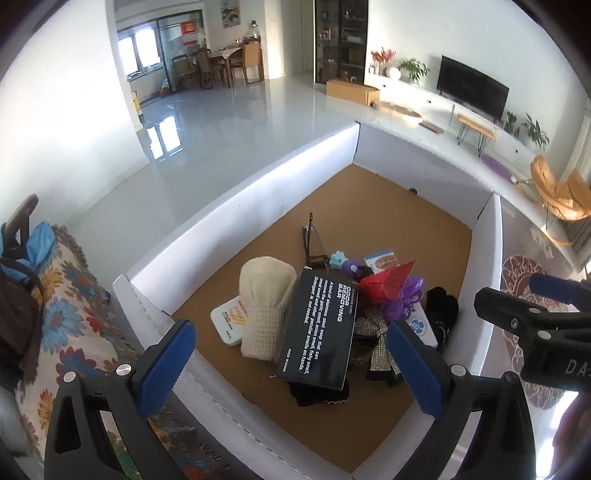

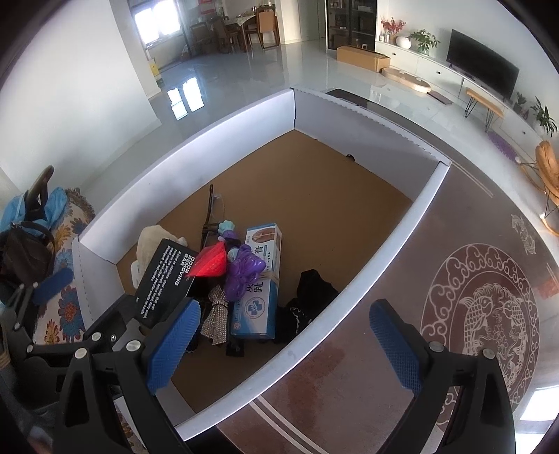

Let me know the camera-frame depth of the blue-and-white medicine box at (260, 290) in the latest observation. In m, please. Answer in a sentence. Relative to the camera, the blue-and-white medicine box at (260, 290) in the latest observation sits at a depth of 0.20 m.
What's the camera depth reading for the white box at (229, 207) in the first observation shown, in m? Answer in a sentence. The distance from the camera to the white box at (229, 207) in the first observation shown is 0.28 m.
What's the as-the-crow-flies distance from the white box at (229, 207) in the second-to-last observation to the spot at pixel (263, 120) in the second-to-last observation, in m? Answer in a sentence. A string stretched from the white box at (229, 207) in the second-to-last observation to the spot at pixel (263, 120) in the second-to-last observation would measure 2.21 m.
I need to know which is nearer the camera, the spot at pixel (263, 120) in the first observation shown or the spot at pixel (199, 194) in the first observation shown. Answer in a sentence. Weighing the spot at pixel (263, 120) in the first observation shown against the spot at pixel (199, 194) in the first observation shown for camera distance, the nearer is the spot at pixel (199, 194) in the first observation shown.
